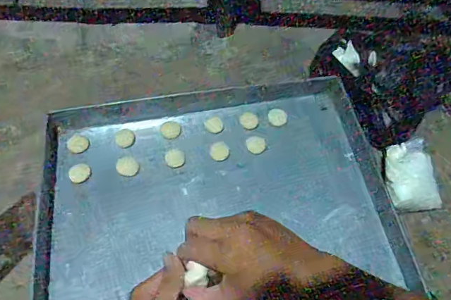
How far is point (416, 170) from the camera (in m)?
0.652
